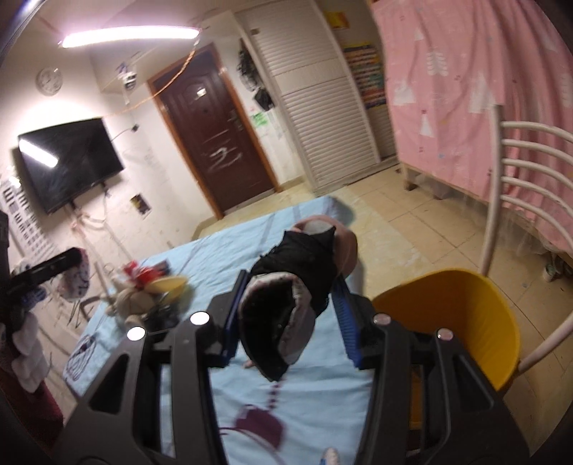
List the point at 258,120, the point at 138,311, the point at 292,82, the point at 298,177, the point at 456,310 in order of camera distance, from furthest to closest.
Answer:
the point at 298,177 → the point at 258,120 → the point at 292,82 → the point at 456,310 → the point at 138,311

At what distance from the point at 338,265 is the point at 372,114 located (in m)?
2.224

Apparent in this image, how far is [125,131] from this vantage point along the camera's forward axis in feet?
5.339

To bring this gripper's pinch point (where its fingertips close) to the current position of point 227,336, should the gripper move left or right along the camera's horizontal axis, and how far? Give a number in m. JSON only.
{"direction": "left", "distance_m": 0.024}

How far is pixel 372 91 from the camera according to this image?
1760 millimetres

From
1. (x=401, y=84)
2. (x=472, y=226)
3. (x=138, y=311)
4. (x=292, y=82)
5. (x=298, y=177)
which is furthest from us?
(x=298, y=177)

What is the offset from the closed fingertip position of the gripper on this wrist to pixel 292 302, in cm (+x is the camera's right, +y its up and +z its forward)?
(0.0, 0.4, -4.1)

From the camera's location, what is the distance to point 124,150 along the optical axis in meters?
1.573

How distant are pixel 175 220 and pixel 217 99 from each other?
4.764 feet

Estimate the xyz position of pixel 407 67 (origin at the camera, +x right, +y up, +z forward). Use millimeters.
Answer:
(740, 997, 972)

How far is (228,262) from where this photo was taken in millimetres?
316

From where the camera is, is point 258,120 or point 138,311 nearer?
point 138,311

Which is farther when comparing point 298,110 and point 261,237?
point 298,110

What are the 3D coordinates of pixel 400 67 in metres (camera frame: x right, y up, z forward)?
(0.723, 1.038, 1.036)

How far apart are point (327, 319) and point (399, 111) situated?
1558 mm

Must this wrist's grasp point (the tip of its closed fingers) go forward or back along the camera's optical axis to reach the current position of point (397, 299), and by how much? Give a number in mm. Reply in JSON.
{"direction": "forward", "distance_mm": 164}

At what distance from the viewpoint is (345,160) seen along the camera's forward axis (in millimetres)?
2019

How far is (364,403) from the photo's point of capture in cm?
10.3

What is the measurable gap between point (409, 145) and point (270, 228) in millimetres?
1394

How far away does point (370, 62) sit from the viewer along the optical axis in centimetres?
161.3

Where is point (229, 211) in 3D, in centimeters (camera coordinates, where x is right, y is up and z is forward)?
(-78.2, 17.6, 275.6)

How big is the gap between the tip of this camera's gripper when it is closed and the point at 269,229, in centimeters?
22.2

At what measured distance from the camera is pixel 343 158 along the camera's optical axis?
2.004 metres

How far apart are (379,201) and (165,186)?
224.8cm

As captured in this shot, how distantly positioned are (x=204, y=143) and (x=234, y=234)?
2.369 m

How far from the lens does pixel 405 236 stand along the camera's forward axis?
123.4cm

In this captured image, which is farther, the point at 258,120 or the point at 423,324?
the point at 258,120
